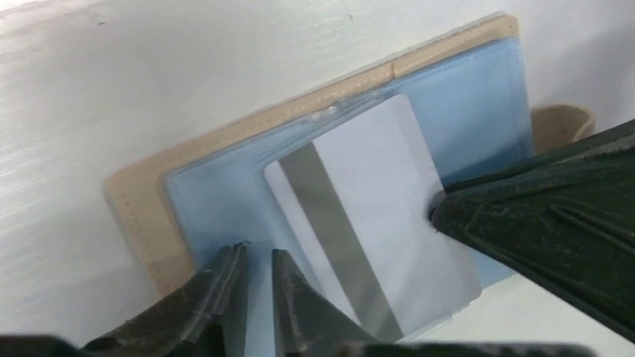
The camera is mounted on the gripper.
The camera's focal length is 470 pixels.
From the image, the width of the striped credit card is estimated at 5.0 centimetres.
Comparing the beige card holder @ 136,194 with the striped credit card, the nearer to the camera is the beige card holder.
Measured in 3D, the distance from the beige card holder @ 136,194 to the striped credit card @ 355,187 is 7.2 centimetres.
